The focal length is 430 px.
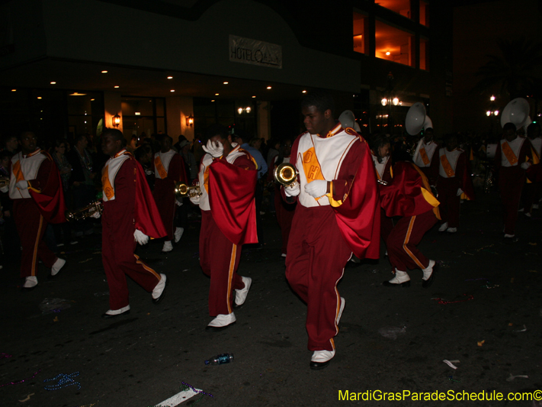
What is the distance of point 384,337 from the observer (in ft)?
13.7

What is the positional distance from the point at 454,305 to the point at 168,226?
4.99m

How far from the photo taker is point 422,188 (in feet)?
17.6

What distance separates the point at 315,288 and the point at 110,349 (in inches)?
81.1

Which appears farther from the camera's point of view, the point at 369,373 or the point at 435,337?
the point at 435,337

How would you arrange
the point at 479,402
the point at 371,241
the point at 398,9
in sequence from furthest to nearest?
1. the point at 398,9
2. the point at 371,241
3. the point at 479,402

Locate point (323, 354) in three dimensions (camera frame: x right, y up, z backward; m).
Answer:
(0.44, -1.27, -3.60)

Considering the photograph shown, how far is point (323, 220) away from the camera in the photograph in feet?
11.9

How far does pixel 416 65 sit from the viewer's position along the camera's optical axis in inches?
1290

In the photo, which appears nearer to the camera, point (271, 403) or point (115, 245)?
point (271, 403)

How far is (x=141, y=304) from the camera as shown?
5.30 m

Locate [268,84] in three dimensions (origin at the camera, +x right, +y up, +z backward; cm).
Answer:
(-10, 511, -1844)

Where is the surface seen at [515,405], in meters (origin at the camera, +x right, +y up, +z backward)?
(1.73, -1.43, -3.02)

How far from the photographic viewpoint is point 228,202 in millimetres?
4353

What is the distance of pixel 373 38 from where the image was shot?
1098 inches

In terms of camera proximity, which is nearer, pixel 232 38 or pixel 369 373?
pixel 369 373

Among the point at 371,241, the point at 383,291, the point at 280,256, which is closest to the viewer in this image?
the point at 371,241

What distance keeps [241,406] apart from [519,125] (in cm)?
1073

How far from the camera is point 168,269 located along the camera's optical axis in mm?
6801

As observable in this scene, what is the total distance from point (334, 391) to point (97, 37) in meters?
11.9

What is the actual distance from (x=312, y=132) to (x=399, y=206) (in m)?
2.22

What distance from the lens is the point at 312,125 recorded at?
3617 millimetres

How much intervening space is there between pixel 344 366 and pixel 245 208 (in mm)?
1798
